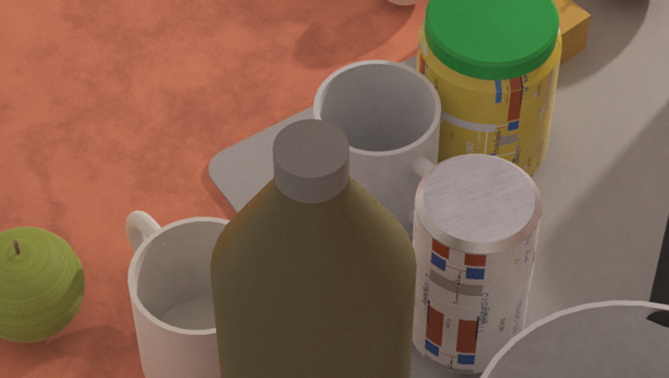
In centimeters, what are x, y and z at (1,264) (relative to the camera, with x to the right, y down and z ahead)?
(-18.3, 4.2, 94.8)

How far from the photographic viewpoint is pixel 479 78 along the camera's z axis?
0.971 m

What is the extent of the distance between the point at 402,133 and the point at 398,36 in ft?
0.372

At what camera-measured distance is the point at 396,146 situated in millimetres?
1057

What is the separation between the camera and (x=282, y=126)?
3.558 feet

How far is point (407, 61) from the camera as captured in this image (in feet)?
3.671

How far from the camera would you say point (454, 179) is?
2.955 feet

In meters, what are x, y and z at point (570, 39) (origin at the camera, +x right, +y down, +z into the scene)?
(0.151, -0.096, 1.103)

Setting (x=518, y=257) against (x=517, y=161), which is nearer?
(x=518, y=257)

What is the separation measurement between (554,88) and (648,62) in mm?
133

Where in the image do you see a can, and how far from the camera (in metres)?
(472, 259), 0.880 metres

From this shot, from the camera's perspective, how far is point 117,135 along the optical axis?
3.556 feet

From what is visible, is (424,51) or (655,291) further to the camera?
(424,51)

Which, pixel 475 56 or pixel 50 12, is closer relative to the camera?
pixel 475 56

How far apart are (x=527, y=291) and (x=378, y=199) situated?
4.32 inches

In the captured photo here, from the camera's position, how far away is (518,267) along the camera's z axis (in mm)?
898

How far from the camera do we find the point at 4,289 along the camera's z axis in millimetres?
944

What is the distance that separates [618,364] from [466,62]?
0.613 ft
